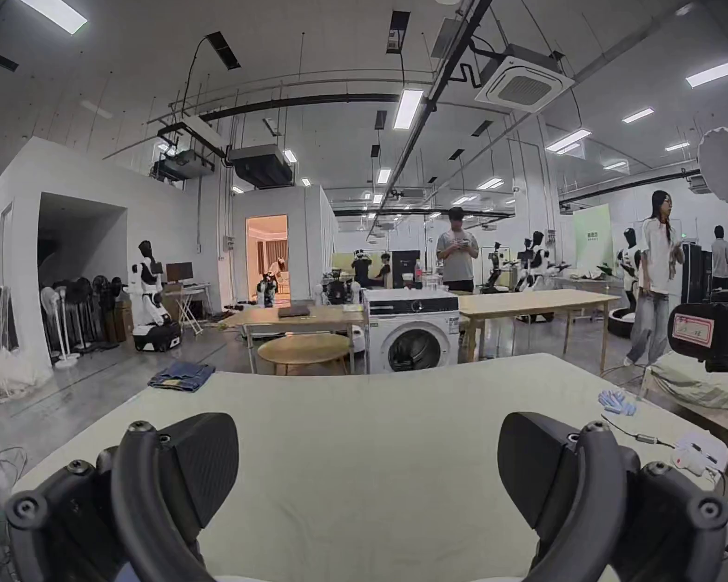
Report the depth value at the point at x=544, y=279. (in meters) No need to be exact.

I'd estimate 4.0 metres.

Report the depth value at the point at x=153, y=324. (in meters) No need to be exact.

I'd estimate 3.0 metres.

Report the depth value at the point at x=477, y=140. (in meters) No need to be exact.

I'd estimate 7.5 metres.

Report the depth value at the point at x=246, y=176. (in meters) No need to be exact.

I'd estimate 5.2 metres.

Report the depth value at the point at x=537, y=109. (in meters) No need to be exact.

I'd estimate 2.7 metres.

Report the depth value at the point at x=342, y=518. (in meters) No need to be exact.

I'd estimate 0.4 metres.

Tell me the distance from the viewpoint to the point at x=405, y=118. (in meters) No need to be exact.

About 3.7 metres.

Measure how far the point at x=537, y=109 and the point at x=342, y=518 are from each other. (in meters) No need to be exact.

About 4.6 metres.

